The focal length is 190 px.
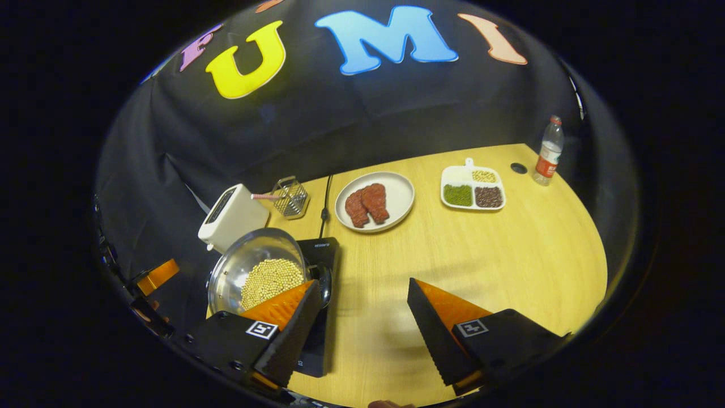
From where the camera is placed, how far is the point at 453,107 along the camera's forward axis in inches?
16.74

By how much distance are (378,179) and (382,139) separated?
154mm

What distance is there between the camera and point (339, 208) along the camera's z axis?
472 millimetres

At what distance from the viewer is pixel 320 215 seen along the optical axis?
0.506 metres

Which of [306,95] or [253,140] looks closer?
[306,95]

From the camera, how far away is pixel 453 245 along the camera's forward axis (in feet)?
1.065

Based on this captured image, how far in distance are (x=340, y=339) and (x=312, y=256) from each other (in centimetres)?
19.7

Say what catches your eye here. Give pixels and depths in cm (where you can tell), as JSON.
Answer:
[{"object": "pot", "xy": [250, 260], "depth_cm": 33.0}, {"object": "cable", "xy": [325, 198]}, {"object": "wooden table", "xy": [510, 255], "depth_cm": 25.9}, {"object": "bottle", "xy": [548, 152]}, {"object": "divided dish", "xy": [473, 190], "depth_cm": 38.1}, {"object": "cooktop", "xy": [324, 252], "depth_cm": 34.7}]

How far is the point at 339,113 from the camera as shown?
1.538ft

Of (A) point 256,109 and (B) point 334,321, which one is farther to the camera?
(A) point 256,109

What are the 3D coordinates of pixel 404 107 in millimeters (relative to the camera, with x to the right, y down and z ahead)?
(121, -335, 450)

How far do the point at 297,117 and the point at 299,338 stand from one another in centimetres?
58.5

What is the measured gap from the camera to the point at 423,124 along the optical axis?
1.595 ft

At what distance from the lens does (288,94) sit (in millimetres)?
402

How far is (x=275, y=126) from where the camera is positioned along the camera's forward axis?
48.4 cm

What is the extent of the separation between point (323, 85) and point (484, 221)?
0.566 metres

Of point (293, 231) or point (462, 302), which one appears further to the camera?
point (293, 231)

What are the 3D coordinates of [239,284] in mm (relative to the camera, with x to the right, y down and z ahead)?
(-271, 190, 298)
